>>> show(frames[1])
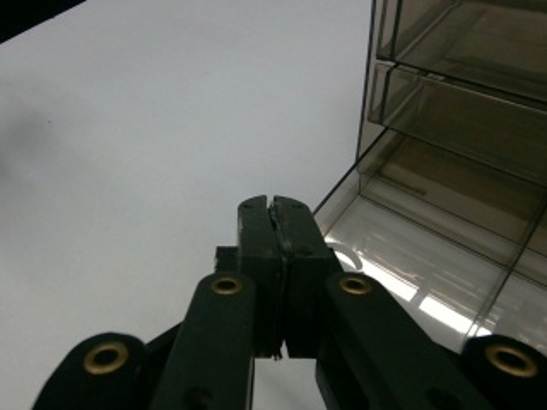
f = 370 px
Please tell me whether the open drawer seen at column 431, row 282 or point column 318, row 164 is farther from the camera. Point column 318, row 164.
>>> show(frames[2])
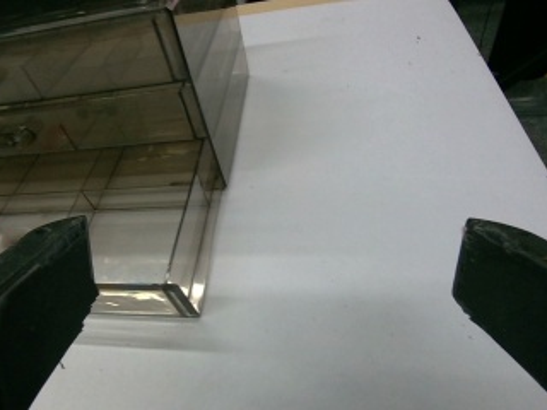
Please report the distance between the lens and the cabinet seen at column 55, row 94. Close to 17.4 centimetres.
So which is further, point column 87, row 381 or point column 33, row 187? My answer is point column 33, row 187.
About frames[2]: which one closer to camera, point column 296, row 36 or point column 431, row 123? Point column 431, row 123, it seems.
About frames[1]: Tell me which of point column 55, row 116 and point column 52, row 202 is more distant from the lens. Point column 55, row 116 lies farther out.
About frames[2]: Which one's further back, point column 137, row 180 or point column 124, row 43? The more distant is point column 137, row 180.
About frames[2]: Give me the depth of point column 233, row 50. 25.1 centimetres.
